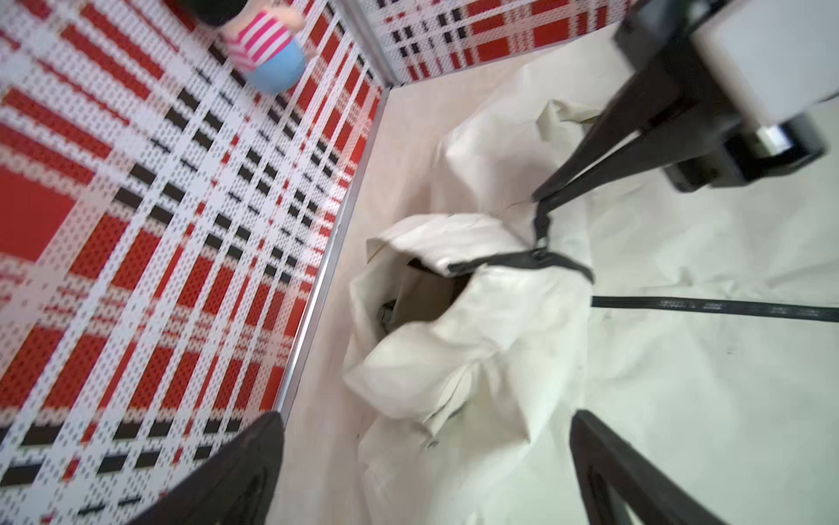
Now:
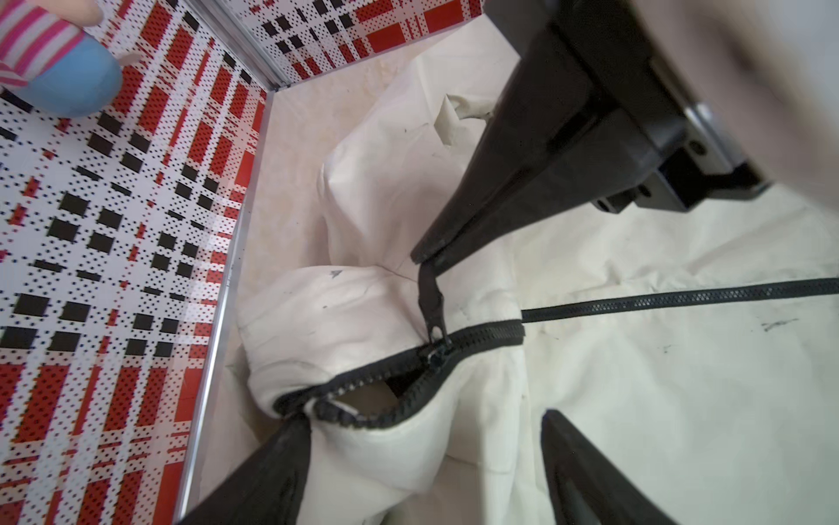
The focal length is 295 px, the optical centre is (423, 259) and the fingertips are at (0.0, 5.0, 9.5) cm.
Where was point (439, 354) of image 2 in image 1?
[540, 255]
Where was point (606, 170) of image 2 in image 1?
[685, 144]
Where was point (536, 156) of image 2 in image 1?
[638, 133]
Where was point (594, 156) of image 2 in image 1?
[678, 134]
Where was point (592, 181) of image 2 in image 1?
[674, 151]
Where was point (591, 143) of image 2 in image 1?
[674, 124]
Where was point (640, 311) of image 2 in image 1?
[709, 314]
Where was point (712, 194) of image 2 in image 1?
[767, 173]
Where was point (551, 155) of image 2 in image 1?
[648, 130]
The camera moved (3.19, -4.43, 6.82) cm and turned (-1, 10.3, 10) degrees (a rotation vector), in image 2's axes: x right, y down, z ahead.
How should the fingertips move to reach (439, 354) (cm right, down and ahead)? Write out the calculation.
Match in image 1: (540, 255)
Lens distortion: small
Corrected for the turn = (540, 255) rotated by (1, -10.3, -10) degrees = (480, 235)
Parallax in y = 235 - 354 = -119 px
Pixels from centre = 235 - 259 = -24 px
Depth = (focal length * move down - pixels from centre * move ahead) / parallax = (295 * (-4.43) - (-24) * 6.82) / (-119) = (-1306.85 - (-163.68)) / (-119) = -1143.17 / (-119) = 9.6 cm
Right of the camera ≈ 0.5 cm
Down from the camera ≈ 2.9 cm
Offset = (right, down, depth) - fingertips = (0.5, 2.9, 9.6) - (0.0, 5.0, 9.5) = (0.5, -2.1, 0.1) cm
Between the fingers? no
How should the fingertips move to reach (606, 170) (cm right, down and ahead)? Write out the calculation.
Match in image 1: (685, 144)
Lens distortion: small, but non-square pixels can throw off triangulation
Depth ≈ 8.1 cm
Right of the camera ≈ 5.0 cm
Down from the camera ≈ -2.3 cm
Offset = (right, down, depth) - fingertips = (5.0, -2.3, 8.1) - (0.0, 5.0, 9.5) = (5.0, -7.3, -1.4) cm
Between the fingers? no
